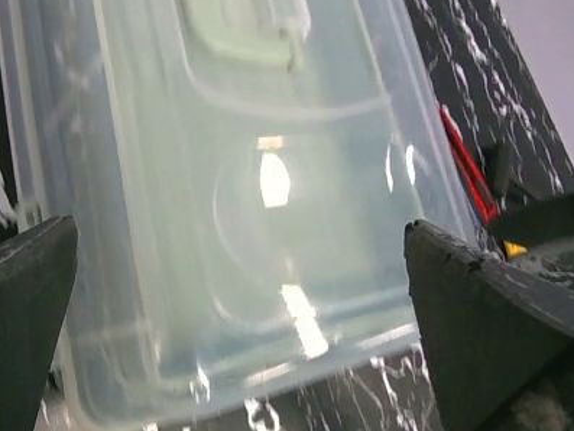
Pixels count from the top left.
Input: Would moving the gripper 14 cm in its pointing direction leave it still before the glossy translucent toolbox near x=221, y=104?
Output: nope
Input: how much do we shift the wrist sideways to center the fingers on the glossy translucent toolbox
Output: 1.0 cm left
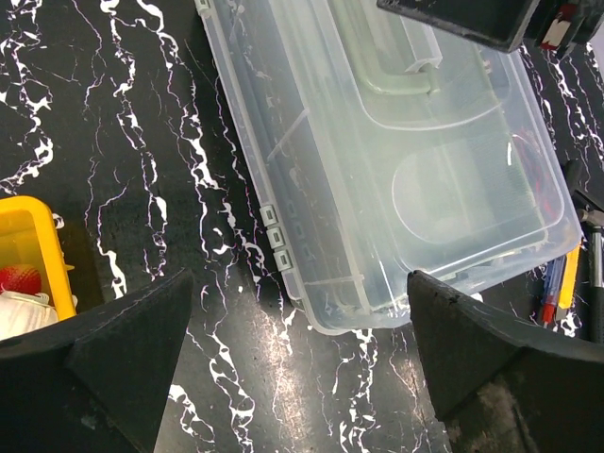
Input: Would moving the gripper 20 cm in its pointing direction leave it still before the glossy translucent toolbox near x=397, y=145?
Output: nope
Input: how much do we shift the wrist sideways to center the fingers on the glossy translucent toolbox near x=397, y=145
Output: 6.5 cm right
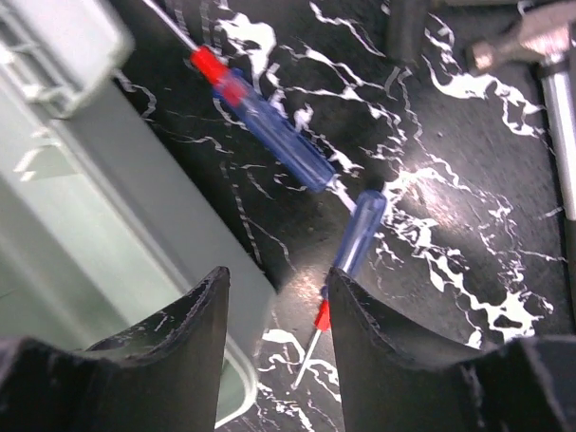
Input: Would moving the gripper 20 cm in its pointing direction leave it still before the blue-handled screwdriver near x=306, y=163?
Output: nope
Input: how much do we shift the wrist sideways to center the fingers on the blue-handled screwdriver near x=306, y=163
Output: 1.7 cm right
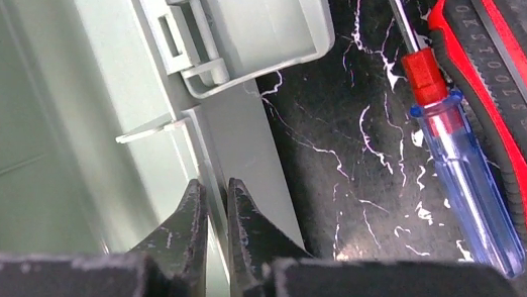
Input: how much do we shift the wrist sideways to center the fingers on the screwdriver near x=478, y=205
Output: 12.1 cm right
